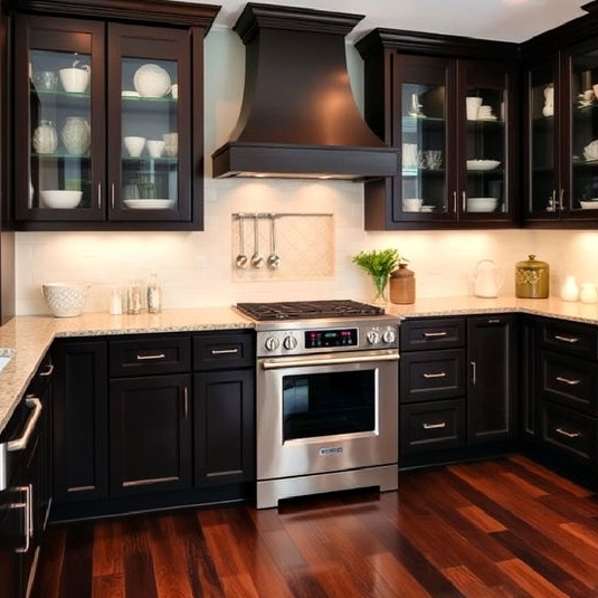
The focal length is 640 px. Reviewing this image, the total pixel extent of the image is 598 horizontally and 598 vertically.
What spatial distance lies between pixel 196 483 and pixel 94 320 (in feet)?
3.25

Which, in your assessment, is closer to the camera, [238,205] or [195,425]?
[195,425]

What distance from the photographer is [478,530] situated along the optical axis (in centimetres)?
306

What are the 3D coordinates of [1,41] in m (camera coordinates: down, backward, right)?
(-1.21, -2.96, -1.40)

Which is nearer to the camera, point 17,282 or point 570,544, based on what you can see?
point 570,544

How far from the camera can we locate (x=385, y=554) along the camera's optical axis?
284 centimetres

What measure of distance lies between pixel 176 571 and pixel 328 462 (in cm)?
101

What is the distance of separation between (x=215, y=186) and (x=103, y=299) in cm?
94

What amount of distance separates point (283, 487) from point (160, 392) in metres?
0.80

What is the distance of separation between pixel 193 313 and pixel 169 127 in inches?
41.3

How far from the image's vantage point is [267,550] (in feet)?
9.51

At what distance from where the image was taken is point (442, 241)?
14.6 ft

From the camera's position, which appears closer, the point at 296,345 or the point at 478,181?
the point at 296,345

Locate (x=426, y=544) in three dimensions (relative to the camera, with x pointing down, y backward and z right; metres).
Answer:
(1.08, -2.92, 0.56)

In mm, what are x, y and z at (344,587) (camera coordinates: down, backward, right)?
(1121, -2586, 179)

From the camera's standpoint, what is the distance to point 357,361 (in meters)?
3.45

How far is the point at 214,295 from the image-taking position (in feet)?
13.0

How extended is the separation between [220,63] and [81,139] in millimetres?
997

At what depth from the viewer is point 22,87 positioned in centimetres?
323

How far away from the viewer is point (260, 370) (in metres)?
3.30

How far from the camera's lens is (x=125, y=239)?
12.4 ft
